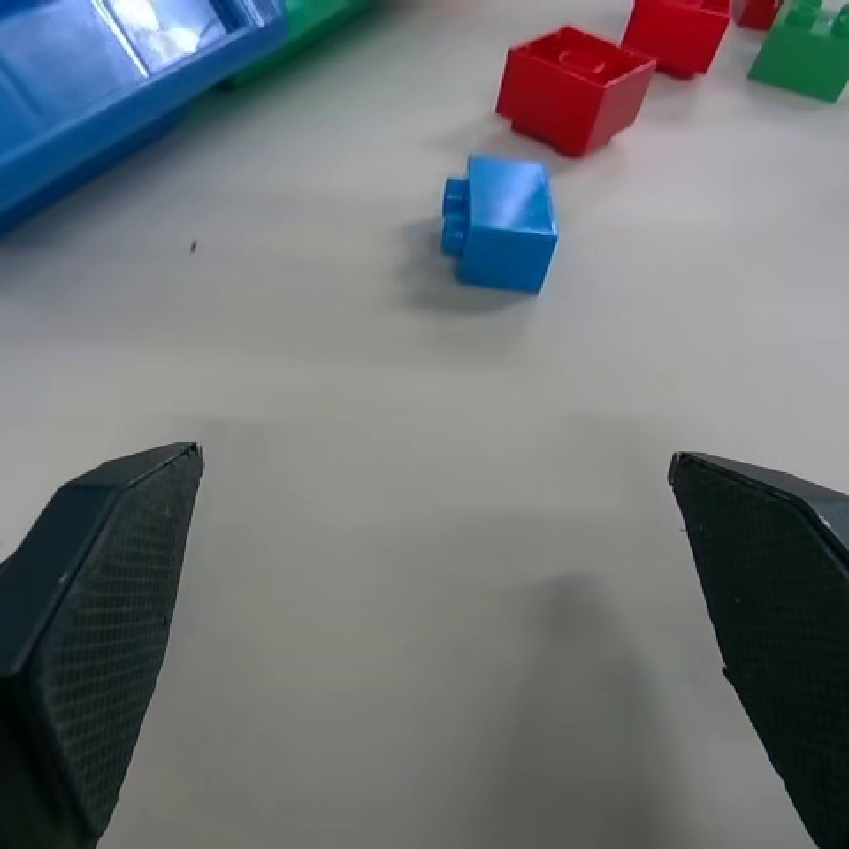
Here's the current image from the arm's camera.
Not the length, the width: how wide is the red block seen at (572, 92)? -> ~1.7 in
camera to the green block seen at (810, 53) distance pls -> ~9.5 in
